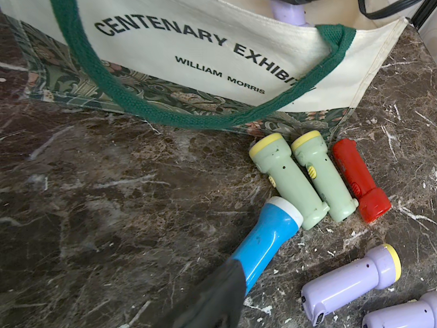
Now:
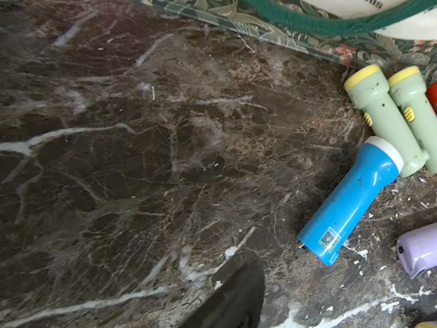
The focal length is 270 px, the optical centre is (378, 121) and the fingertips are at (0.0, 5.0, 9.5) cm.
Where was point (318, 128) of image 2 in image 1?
[223, 195]
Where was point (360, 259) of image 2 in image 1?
[263, 315]
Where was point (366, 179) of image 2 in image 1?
[265, 236]
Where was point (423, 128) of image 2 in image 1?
[324, 183]
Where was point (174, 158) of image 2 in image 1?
[63, 244]
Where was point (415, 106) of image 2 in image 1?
[316, 164]
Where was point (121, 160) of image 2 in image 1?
[1, 254]
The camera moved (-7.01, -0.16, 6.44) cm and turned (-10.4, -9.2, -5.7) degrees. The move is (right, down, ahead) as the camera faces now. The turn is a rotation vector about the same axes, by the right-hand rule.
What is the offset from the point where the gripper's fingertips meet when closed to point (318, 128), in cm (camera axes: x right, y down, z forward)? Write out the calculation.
In image 1: (223, 195)
Lens distortion: small
With the camera's turn undone = (223, 195) rotated by (10.4, 9.2, 5.7) degrees = (276, 129)
Parallax in x = 276 - 318 = -42 px
Pixels from centre = 276 - 378 = -102 px
Depth = (focal length * move right - pixels from centre * move ahead) / parallax = (270 * (-7.01) - (-102) * 6.44) / (-42) = (-1892.7 - (-656.88)) / (-42) = -1235.82 / (-42) = 29.4 cm
Right of the camera = (x - centre x) * depth / focal length = (318 - 378) * 29.4 / 270 = -6.5 cm
Down from the camera = (y - centre y) * depth / focal length = (128 - 121) * 29.4 / 270 = 0.8 cm
From the fingertips = (right, down, depth) - fingertips = (-6.5, 0.8, 29.4) - (0.0, 5.0, 9.5) = (-6.5, -4.2, 19.9) cm
Between the fingers? no
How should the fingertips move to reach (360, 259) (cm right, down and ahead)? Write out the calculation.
In image 1: (263, 315)
Lens distortion: small
With the camera's turn undone = (263, 315) rotated by (10.4, 9.2, 5.7) degrees = (306, 233)
Parallax in x = 306 - 360 = -54 px
Pixels from centre = 306 - 378 = -72 px
Depth = (focal length * move right - pixels from centre * move ahead) / parallax = (270 * (-7.01) - (-72) * 6.44) / (-54) = (-1892.7 - (-463.68)) / (-54) = -1429.02 / (-54) = 26.5 cm
Right of the camera ≈ -1.8 cm
Down from the camera ≈ 12.6 cm
From the fingertips = (right, down, depth) - fingertips = (-1.8, 12.6, 26.5) - (0.0, 5.0, 9.5) = (-1.8, 7.6, 17.0) cm
Between the fingers? no
